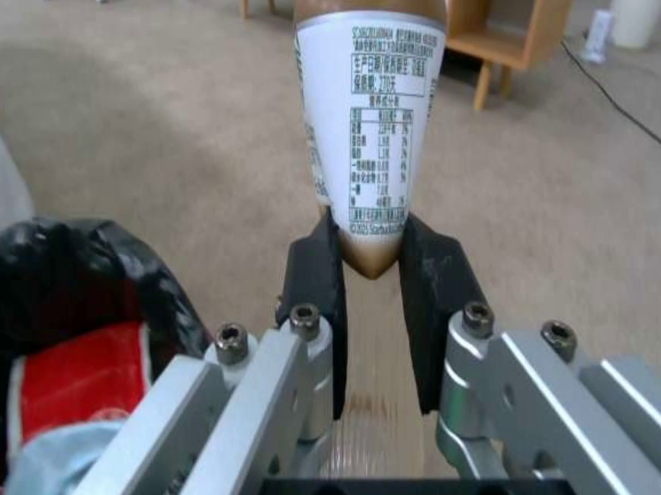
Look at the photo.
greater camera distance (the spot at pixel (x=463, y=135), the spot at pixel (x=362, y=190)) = spot at pixel (x=463, y=135)
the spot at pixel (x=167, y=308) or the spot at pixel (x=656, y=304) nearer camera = spot at pixel (x=167, y=308)
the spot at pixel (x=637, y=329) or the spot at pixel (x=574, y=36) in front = spot at pixel (x=637, y=329)
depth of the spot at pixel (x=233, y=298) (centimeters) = 71.6
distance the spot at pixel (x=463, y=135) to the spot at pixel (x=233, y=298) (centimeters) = 85.9
